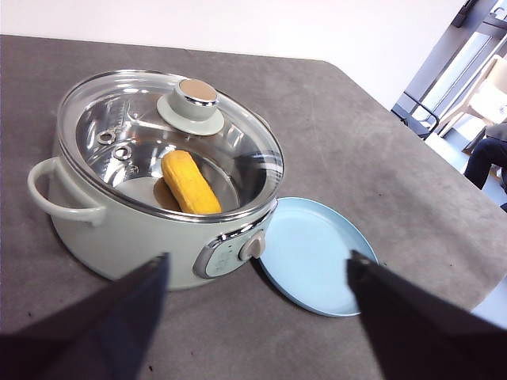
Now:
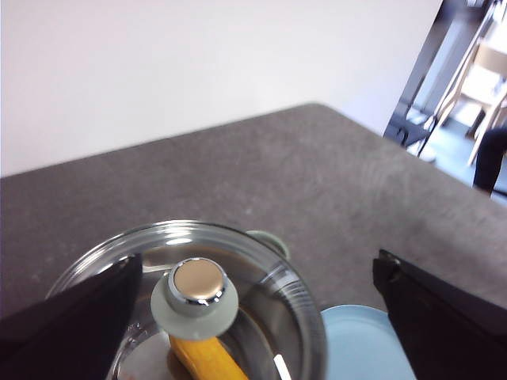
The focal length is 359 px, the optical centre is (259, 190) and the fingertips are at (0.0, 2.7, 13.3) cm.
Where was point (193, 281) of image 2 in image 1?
[193, 91]
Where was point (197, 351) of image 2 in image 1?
[181, 171]
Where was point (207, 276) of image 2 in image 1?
[204, 93]
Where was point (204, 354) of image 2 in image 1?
[187, 175]
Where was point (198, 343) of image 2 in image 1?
[182, 163]
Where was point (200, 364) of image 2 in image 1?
[182, 180]
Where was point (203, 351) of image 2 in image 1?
[186, 173]
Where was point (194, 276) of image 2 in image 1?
[195, 89]
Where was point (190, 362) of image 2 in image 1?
[174, 178]
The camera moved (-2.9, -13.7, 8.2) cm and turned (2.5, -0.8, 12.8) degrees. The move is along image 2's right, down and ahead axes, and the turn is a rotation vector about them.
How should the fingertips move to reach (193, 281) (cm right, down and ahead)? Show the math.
Match in image 1: (193, 91)
Lens distortion: small
With the camera's turn undone = (193, 91) rotated by (-2.5, 0.8, -12.8) degrees = (180, 124)
Parallax in y = 124 - 281 = -157 px
Pixels from centre = 124 - 190 = -66 px
Depth = (focal length * move down - pixels from centre * move ahead) / parallax = (359 * (-13.7) - (-66) * 8.2) / (-157) = (-4918.3 - (-541.2)) / (-157) = -4377.1 / (-157) = 27.9 cm
Right of the camera = (x - centre x) * depth / focal length = (193 - 259) * 27.9 / 359 = -5.1 cm
Down from the camera = (y - centre y) * depth / focal length = (281 - 190) * 27.9 / 359 = 7.1 cm
Offset = (right, down, depth) - fingertips = (-5.1, 7.1, 27.9) - (0.0, 2.7, 13.3) = (-5.1, 4.4, 14.6) cm
Between the fingers? no
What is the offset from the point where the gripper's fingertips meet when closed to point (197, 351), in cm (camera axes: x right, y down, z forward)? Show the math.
Match in image 1: (181, 171)
Lens distortion: small
With the camera's turn undone = (181, 171) rotated by (-2.5, 0.8, -12.8) degrees = (186, 204)
Parallax in y = 204 - 351 = -147 px
Pixels from centre = 204 - 190 = 14 px
Depth = (focal length * move down - pixels from centre * move ahead) / parallax = (359 * (-13.7) - 14 * 8.2) / (-147) = (-4918.3 - 114.8) / (-147) = -5033.1 / (-147) = 34.2 cm
Right of the camera = (x - centre x) * depth / focal length = (197 - 259) * 34.2 / 359 = -5.9 cm
Down from the camera = (y - centre y) * depth / focal length = (351 - 190) * 34.2 / 359 = 15.3 cm
Offset = (right, down, depth) - fingertips = (-5.9, 15.3, 34.2) - (0.0, 2.7, 13.3) = (-5.9, 12.6, 20.9) cm
Between the fingers? no
